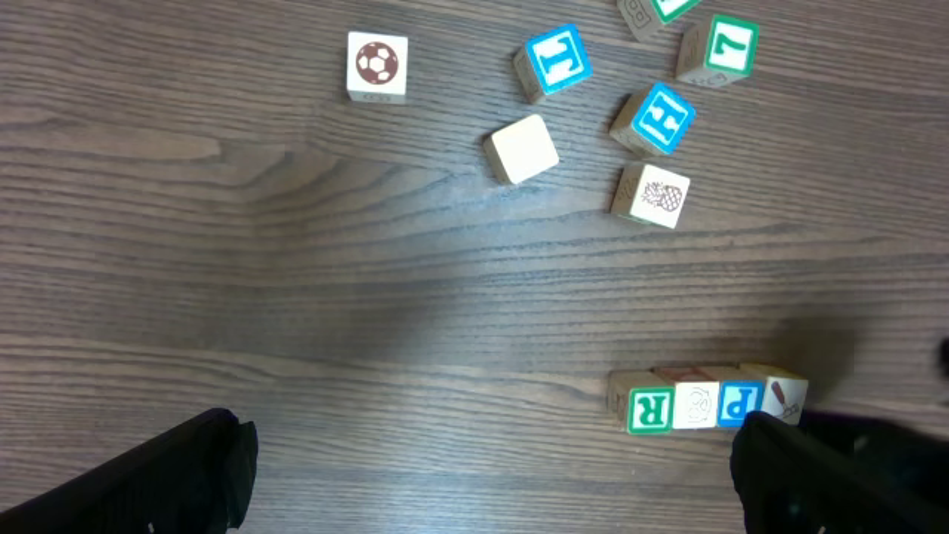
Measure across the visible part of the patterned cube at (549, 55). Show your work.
Real span ≈ 3.0 cm
Edge pixels: (541, 36), (563, 88)
Span in the image = √((563 - 541)² + (88 - 36)²) = 56 px
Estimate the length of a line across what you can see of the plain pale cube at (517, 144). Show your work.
Real span ≈ 2.9 cm
Edge pixels: (509, 127), (532, 175)
Span in the image = √((532 - 509)² + (175 - 127)²) = 53 px
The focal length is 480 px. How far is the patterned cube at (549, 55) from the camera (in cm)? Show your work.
Distance from the camera = focal length · real span / span in the image = 480 · 3.0 / 56 = 25.7 cm
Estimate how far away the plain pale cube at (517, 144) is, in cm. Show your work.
Distance from the camera = focal length · real span / span in the image = 480 · 2.9 / 53 = 26.3 cm
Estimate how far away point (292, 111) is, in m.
0.27
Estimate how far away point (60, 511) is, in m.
0.06
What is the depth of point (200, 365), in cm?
28.5
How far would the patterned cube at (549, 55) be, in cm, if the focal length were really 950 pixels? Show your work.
Distance from the camera = focal length · real span / span in the image = 950 · 3.0 / 56 = 50.9 cm
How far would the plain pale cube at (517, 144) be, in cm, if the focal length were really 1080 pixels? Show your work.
Distance from the camera = focal length · real span / span in the image = 1080 · 2.9 / 53 = 59.1 cm
